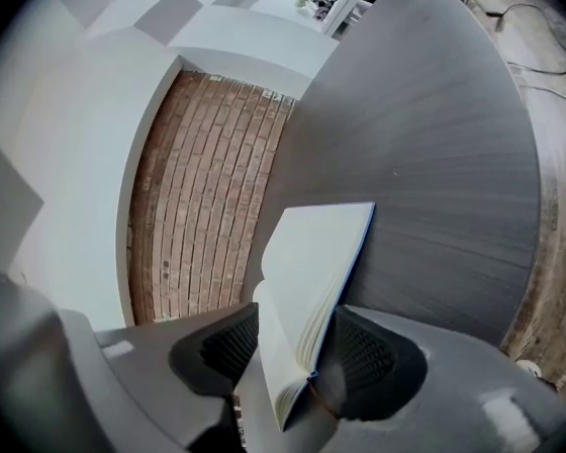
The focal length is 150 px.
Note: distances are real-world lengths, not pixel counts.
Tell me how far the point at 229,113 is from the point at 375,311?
3.041 feet

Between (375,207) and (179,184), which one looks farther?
(179,184)

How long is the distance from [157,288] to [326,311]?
3.269 feet

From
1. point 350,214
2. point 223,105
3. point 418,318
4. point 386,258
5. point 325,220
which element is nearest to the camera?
point 418,318

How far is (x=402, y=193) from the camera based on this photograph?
73mm

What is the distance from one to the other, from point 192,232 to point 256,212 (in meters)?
0.337

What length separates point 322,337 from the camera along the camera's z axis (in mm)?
110

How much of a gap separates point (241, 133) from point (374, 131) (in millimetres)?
770

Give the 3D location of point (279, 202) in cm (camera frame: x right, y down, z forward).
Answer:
(-0.9, -6.0, 38.7)

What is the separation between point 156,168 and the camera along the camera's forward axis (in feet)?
2.074

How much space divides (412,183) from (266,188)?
2.326 feet

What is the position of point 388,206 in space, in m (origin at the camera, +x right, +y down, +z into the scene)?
(0.064, -0.013, 0.081)

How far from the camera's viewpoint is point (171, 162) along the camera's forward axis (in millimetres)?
648

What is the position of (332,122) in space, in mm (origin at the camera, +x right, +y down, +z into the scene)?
(66, -145, 184)

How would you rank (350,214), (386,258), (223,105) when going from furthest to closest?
(223,105) → (350,214) → (386,258)

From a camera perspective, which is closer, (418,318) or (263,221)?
(418,318)

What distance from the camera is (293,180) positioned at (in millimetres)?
305

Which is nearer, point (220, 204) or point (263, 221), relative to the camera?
point (263, 221)

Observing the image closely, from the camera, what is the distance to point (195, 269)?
0.746 meters

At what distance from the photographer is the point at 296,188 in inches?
10.69

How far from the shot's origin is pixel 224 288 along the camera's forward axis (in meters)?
0.795

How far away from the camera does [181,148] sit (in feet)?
2.128

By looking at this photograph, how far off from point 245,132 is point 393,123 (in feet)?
2.582
